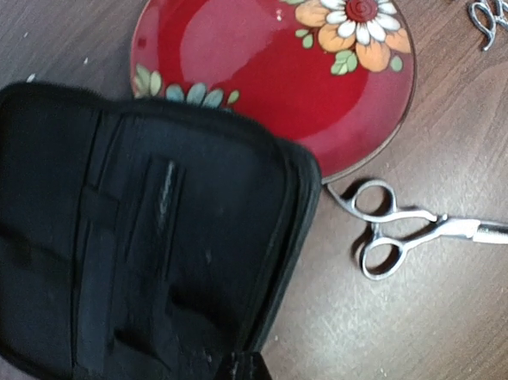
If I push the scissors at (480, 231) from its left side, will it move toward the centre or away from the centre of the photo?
away from the centre
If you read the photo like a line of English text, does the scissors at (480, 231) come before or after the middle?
after
